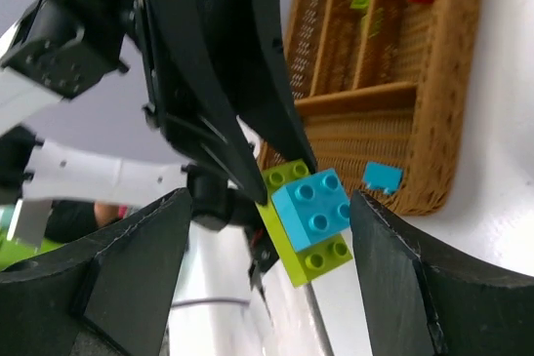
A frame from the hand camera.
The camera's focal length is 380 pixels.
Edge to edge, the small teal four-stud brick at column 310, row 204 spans 0.035 meters.
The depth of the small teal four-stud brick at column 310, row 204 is 0.188 meters.
